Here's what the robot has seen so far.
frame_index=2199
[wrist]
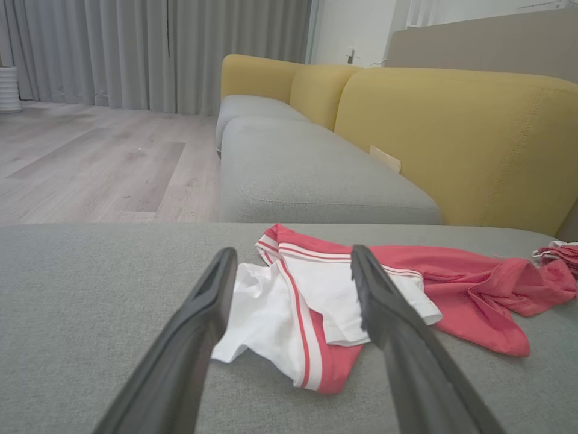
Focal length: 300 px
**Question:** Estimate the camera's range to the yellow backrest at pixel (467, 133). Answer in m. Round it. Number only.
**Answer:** 0.8

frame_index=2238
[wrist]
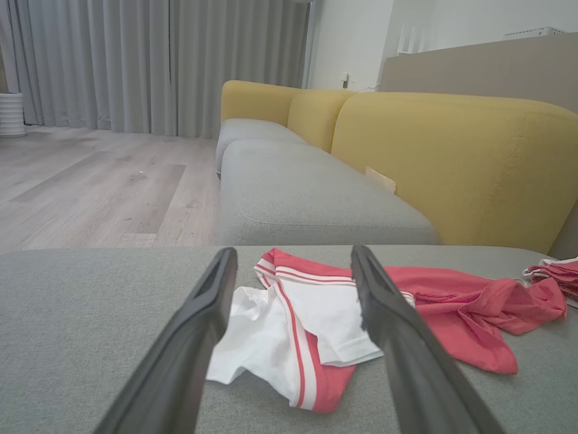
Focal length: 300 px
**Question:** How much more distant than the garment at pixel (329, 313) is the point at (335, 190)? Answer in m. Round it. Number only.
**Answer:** 0.5

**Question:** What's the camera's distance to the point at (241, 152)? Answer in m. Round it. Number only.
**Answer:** 1.3

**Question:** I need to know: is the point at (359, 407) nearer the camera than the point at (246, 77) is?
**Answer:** Yes

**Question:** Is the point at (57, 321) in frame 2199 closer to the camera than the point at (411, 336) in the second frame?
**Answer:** No

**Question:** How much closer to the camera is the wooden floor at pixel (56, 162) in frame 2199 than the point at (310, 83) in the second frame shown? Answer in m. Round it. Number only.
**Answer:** 1.6

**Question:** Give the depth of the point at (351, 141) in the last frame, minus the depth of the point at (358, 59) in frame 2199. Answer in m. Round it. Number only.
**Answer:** -0.6

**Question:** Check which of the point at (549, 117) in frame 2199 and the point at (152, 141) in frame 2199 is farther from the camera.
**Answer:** point at (152, 141) in frame 2199

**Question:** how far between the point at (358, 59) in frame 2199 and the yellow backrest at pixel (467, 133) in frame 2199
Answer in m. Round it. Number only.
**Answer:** 1.6

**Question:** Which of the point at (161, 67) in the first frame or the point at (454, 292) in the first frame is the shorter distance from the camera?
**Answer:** point at (454, 292) in the first frame

